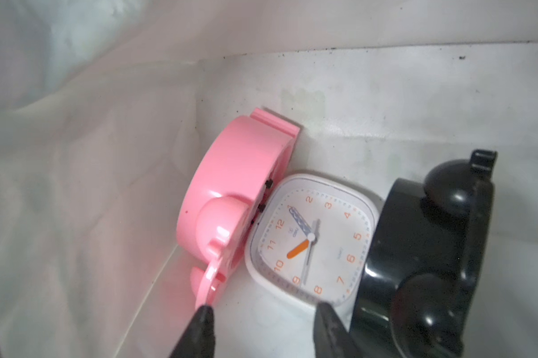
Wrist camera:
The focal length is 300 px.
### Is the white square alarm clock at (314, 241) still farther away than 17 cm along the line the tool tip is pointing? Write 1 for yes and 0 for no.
0

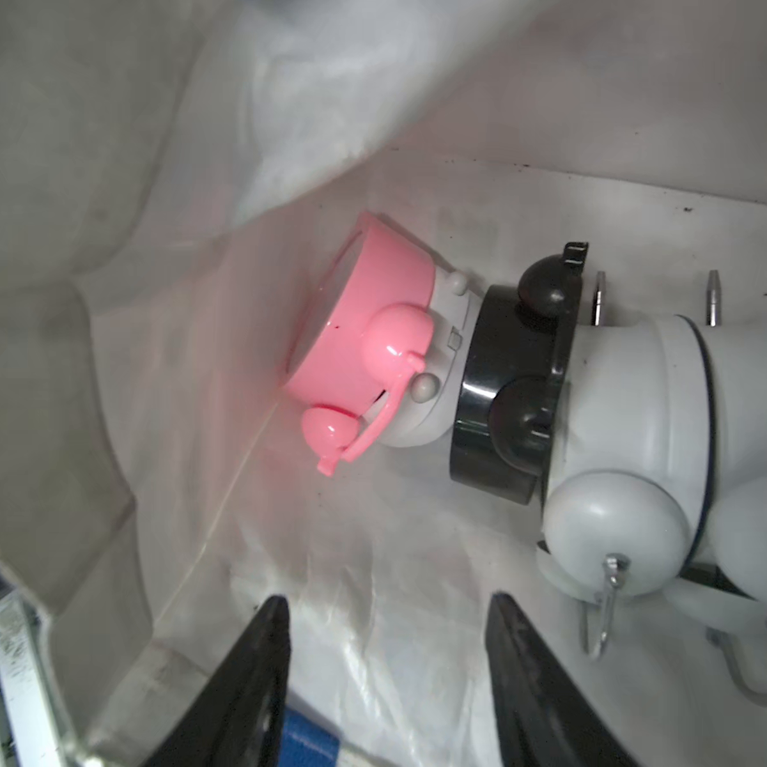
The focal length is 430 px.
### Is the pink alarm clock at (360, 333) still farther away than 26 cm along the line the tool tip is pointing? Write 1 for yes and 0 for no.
0

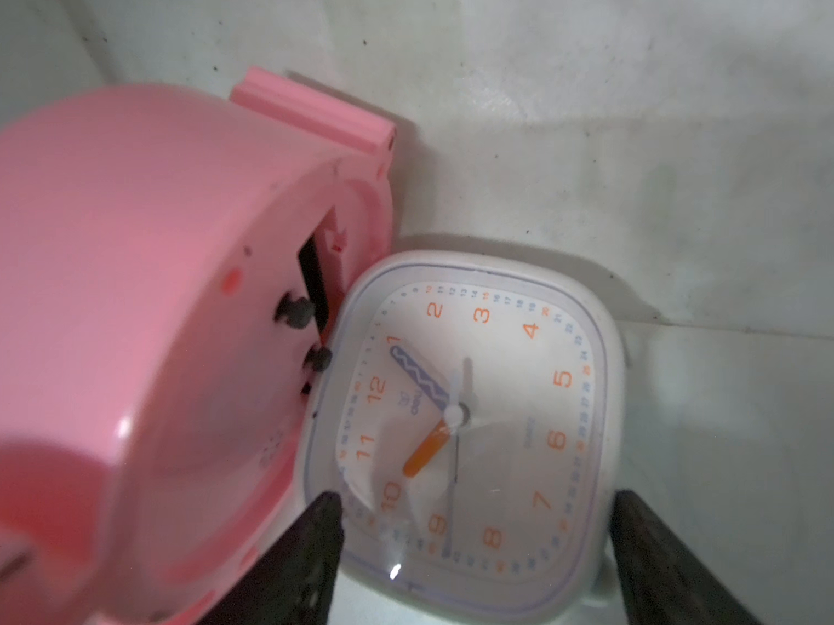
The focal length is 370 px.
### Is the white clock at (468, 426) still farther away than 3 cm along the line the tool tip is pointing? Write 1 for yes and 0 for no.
0

